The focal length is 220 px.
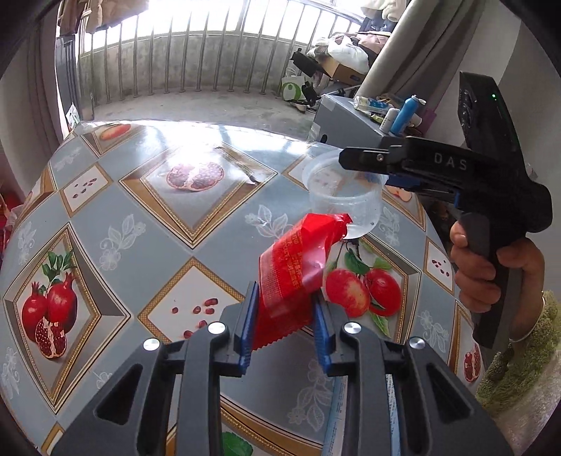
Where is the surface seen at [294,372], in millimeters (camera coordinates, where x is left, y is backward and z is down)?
(-10, -134, 98)

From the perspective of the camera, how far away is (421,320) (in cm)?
18.0

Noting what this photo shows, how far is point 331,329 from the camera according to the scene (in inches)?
3.25

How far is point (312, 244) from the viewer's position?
0.377 ft

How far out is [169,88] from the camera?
4.417 ft

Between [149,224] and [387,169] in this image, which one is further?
[149,224]

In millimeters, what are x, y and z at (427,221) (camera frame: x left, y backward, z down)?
(-231, -281, -26)

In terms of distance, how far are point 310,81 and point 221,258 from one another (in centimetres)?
167.2

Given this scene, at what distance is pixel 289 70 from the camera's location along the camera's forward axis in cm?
149.6

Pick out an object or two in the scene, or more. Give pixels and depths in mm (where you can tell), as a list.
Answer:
- table (140, 225): 168 mm
- red wrapper (298, 270): 108 mm
- clear plastic cup (345, 202)

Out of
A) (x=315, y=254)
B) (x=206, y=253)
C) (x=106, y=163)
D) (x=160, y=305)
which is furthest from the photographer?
(x=106, y=163)

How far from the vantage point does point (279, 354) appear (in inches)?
5.50

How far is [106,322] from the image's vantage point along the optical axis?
0.373 feet

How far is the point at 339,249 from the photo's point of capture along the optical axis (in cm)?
20.5

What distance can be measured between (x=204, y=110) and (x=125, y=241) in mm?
1437

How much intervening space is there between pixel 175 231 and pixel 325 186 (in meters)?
0.137

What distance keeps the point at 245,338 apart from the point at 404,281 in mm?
194

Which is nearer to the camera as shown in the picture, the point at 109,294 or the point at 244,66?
the point at 109,294
